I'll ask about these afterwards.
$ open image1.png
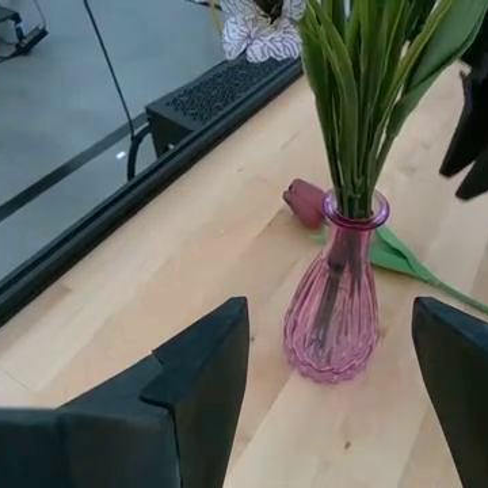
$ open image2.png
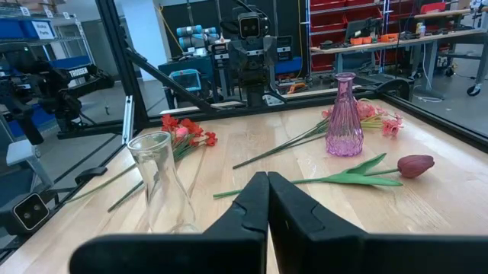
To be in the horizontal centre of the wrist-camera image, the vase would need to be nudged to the left.
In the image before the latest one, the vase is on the right.
